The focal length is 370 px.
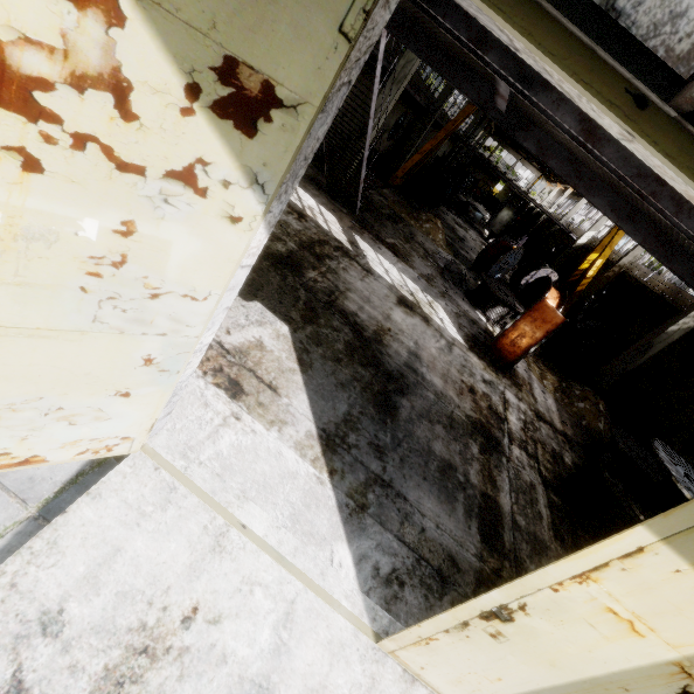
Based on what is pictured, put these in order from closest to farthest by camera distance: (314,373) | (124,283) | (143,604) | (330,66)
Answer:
(330,66) < (124,283) < (143,604) < (314,373)

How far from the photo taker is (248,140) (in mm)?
1751

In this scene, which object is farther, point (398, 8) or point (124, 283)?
point (398, 8)

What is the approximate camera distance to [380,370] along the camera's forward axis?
22.0 ft

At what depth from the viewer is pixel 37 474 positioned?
3265mm

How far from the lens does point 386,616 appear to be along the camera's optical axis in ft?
12.1

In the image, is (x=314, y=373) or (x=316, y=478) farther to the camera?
(x=314, y=373)

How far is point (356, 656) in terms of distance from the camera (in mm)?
3336

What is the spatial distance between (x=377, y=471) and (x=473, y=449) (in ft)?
8.40

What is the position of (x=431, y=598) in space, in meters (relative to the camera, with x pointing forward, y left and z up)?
(4.11, -0.94, -2.77)

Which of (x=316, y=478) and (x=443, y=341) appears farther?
(x=443, y=341)

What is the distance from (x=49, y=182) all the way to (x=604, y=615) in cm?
390

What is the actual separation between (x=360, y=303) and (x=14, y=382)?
6434 mm

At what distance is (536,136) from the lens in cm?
352

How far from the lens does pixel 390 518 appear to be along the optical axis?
4558mm

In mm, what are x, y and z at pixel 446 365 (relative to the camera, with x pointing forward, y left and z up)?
(8518, -2298, -414)

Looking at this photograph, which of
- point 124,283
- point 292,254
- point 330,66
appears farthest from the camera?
point 292,254

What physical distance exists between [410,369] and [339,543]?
4.04m

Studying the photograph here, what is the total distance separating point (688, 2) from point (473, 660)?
13.8 ft

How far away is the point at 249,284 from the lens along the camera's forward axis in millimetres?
6241

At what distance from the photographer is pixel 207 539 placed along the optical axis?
10.9 ft

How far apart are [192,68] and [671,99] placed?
179 centimetres

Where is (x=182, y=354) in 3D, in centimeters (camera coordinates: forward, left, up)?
(268, 116, -5)
